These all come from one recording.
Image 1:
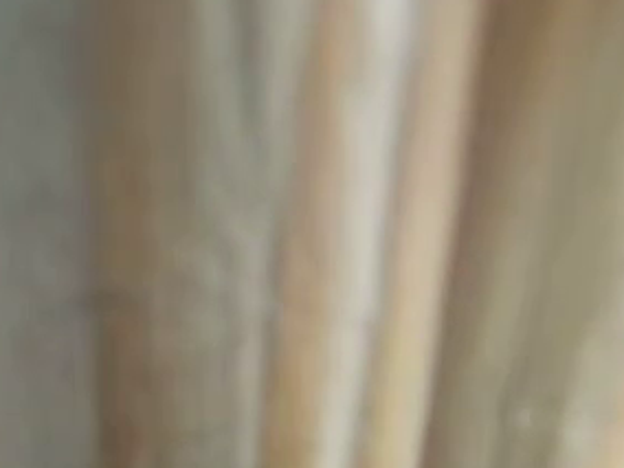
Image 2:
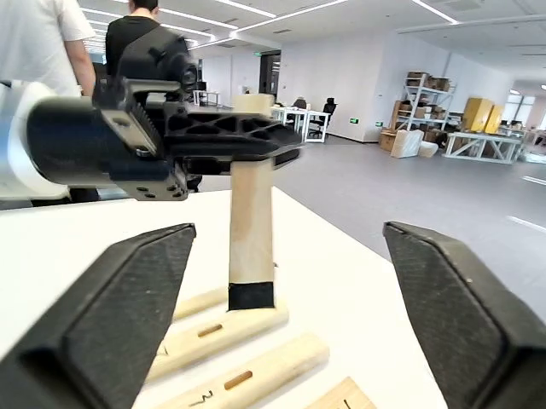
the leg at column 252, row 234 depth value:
15 cm
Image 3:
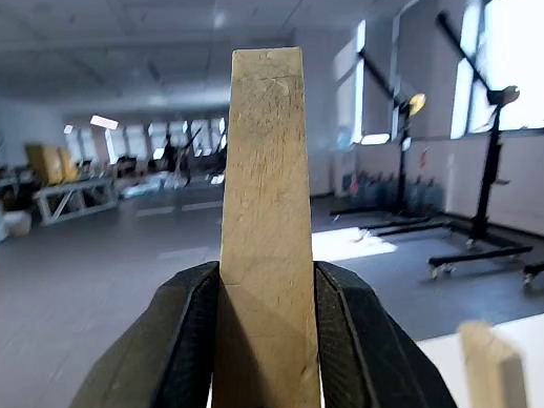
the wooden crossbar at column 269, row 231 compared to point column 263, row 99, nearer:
the wooden crossbar at column 269, row 231
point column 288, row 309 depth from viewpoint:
8 cm
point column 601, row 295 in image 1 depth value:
5 cm
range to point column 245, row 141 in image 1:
5 cm
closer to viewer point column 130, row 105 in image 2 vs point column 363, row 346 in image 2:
point column 130, row 105 in image 2
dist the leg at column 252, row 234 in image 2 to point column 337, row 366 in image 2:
25 cm
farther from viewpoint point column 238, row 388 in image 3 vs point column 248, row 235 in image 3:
point column 248, row 235 in image 3
